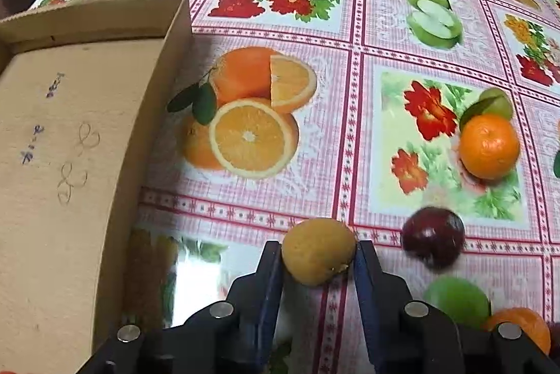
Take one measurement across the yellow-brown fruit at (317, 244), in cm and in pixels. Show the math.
Real size ≈ 2.4 cm
Endpoints: (305, 220), (333, 277)
Size in pixels = √((333 - 305)² + (277 - 220)²) = 64 px
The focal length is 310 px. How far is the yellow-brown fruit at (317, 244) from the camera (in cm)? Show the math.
Distance from the camera = focal length × real size / size in pixels = 310 × 2.4 / 64 = 11.6 cm
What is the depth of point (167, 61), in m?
0.143
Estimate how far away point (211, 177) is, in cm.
14.5
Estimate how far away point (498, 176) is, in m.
0.146
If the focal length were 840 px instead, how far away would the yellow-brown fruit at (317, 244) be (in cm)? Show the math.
Distance from the camera = focal length × real size / size in pixels = 840 × 2.4 / 64 = 31.5 cm
